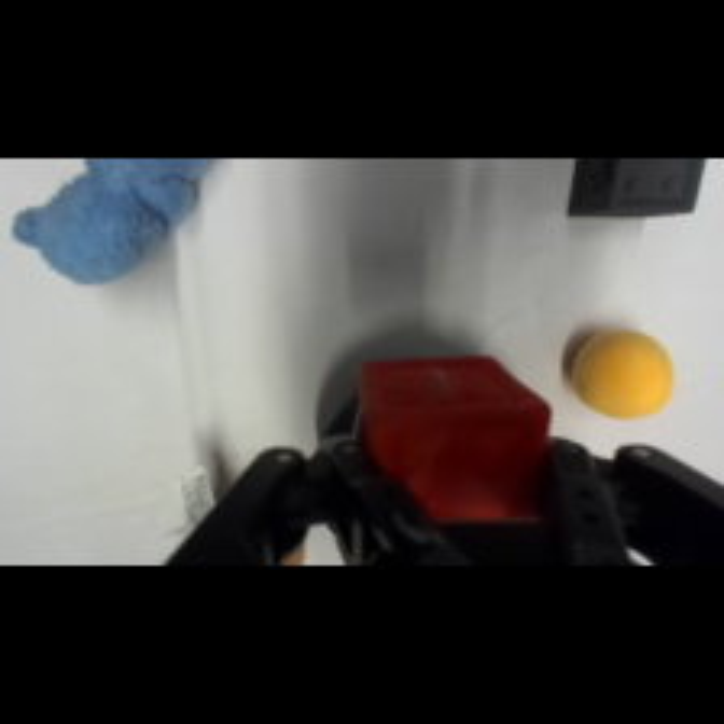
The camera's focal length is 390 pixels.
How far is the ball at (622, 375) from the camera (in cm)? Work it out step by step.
True size ≈ 5.9 cm
Edge pixels: (613, 413), (632, 335)
Size in the image = √((632 − 613)² + (413 − 335)²) = 80 px
Depth = focal length × true size / size in the image = 390 × 5.9 / 80 = 28.8 cm
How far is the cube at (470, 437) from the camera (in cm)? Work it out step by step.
True size ≈ 6.0 cm
Edge pixels: (365, 442), (549, 435)
Size in the image = √((549 − 365)² + (442 − 435)²) = 184 px
Depth = focal length × true size / size in the image = 390 × 6.0 / 184 = 12.7 cm
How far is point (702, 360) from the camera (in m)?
0.327
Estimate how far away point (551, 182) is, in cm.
29.3
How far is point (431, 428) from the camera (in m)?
0.125
